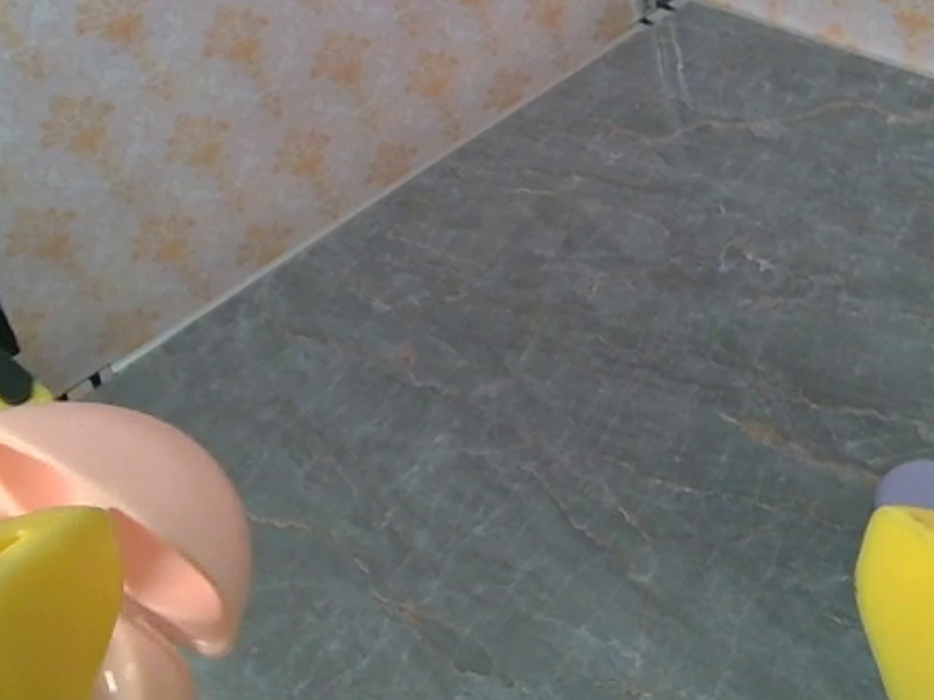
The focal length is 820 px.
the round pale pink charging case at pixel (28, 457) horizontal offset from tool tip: Left 5.9 centimeters.
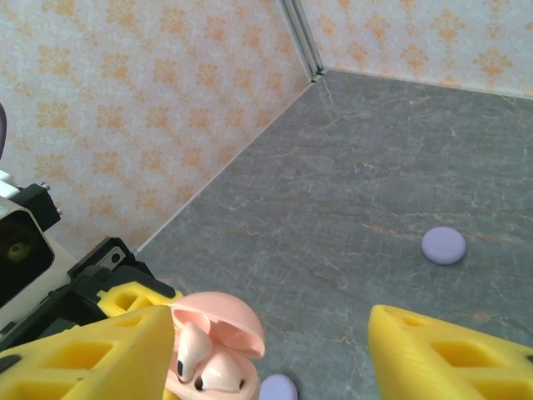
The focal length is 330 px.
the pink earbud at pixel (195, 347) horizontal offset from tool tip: Left 3.0 centimeters.
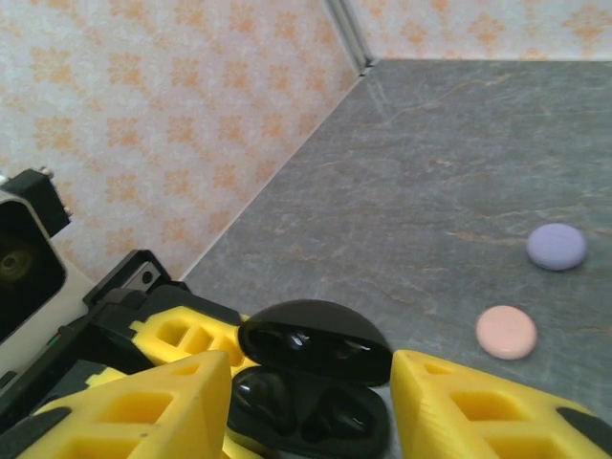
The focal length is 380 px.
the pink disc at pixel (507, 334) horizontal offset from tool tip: Right 17.8 centimeters.
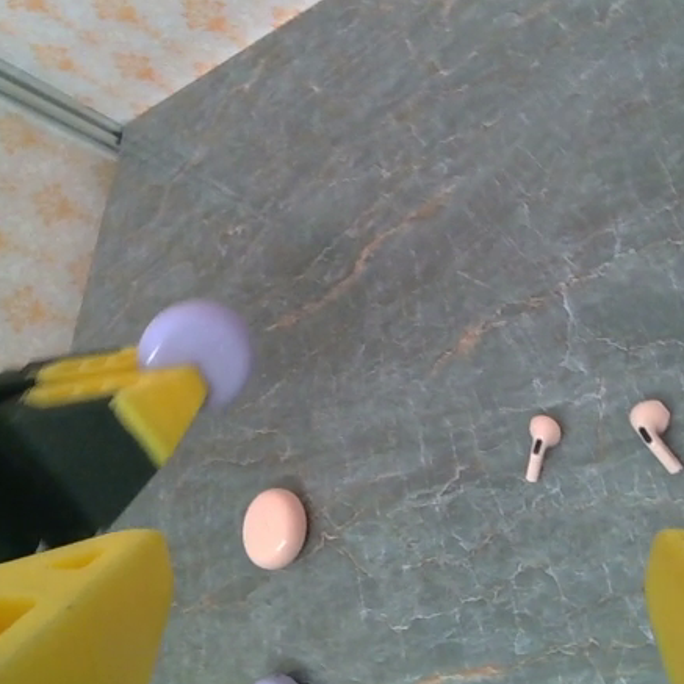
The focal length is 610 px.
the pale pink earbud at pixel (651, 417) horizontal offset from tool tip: Right 10.7 centimeters.
